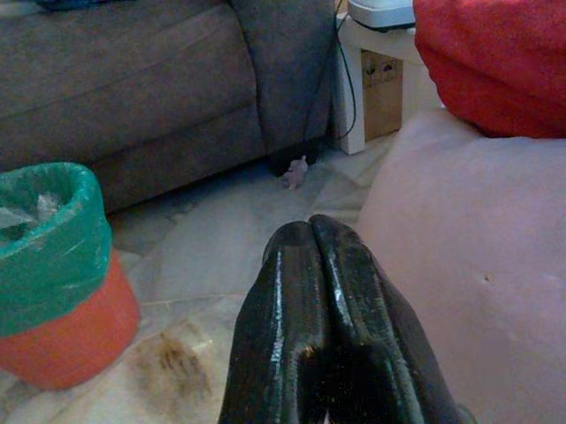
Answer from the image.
Would you say pixel (351, 238) lies more than 20 cm from where the camera is?
no

From where the camera stands, is pixel (450, 157) or pixel (287, 144) closer?
pixel (450, 157)

Find the difference in distance from the camera, pixel (199, 29) versus pixel (335, 260).
61.3 cm

What's the depth to pixel (210, 247)?
79.4 cm

Between pixel (450, 157) and pixel (199, 29), how far is it?
55.7 cm

